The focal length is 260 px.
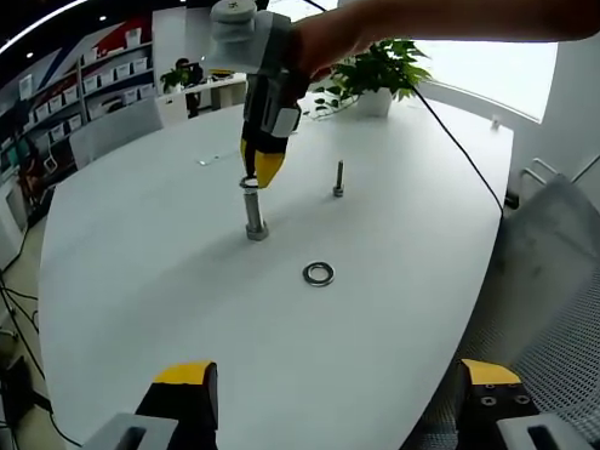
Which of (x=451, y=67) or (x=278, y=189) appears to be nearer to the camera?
(x=278, y=189)

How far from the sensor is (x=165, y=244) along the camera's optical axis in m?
0.334

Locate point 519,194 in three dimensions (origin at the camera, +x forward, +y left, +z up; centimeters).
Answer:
(113.8, -131.6, 23.4)

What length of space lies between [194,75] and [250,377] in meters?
3.789

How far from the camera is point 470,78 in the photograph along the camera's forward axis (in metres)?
1.783

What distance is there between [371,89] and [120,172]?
2.920 ft

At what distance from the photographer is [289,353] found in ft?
0.678

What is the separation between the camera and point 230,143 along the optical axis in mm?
664

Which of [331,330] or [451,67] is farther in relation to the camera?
[451,67]

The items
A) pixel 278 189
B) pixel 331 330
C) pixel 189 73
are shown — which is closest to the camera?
pixel 331 330

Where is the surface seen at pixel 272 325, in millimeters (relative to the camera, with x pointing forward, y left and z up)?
(231, 28, -95)

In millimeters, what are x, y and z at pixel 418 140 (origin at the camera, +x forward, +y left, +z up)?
(712, -361, 276)

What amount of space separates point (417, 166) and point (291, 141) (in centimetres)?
32.4

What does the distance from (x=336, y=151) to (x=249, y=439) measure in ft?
1.897

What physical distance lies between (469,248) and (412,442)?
0.905ft

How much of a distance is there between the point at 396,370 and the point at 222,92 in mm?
3526

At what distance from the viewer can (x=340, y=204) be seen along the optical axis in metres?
0.398

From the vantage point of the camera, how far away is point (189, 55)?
3.721 m

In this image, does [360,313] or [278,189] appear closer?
[360,313]

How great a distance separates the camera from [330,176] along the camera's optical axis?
18.82 inches

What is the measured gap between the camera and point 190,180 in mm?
496

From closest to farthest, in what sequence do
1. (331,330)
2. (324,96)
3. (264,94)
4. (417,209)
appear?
(331,330) < (264,94) < (417,209) < (324,96)

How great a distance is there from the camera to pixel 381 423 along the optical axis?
0.488 ft
